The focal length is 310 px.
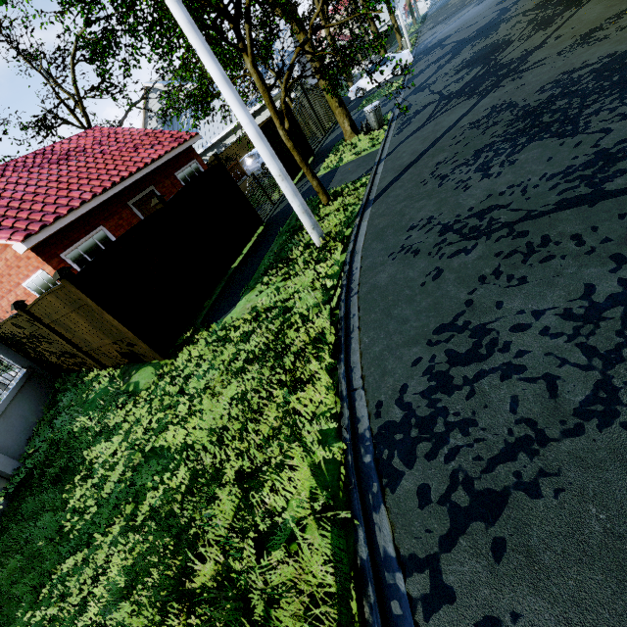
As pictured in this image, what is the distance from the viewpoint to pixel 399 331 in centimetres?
406

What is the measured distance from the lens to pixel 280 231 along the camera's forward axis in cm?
961

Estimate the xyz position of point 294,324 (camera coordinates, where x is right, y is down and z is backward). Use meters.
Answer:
(-0.34, 0.20, -5.55)

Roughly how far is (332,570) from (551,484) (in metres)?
1.73

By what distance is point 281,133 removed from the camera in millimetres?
7977

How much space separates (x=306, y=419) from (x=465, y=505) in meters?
1.95

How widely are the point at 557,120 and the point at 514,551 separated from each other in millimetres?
6996

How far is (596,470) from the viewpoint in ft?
6.98

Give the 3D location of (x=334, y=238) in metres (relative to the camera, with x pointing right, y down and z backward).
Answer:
(0.48, -1.72, -7.20)

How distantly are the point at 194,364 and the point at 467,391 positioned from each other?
5141 mm

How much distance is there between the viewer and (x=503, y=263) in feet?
12.9

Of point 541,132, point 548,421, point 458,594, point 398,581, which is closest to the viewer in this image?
point 458,594

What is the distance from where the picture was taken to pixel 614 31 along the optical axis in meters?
7.26

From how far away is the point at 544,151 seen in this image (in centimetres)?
524

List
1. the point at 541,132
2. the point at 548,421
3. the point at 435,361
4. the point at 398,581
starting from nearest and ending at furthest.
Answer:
the point at 398,581 < the point at 548,421 < the point at 435,361 < the point at 541,132

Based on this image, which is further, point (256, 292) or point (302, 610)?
point (256, 292)

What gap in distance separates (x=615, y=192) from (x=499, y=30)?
16.3 m

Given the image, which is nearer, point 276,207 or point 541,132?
point 541,132

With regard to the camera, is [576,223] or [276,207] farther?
[276,207]

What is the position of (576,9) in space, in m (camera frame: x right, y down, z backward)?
(8.58, -9.92, -10.23)

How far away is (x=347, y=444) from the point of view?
3.25 metres

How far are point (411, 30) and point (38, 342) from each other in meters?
64.9

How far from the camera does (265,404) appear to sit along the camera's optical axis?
172 inches
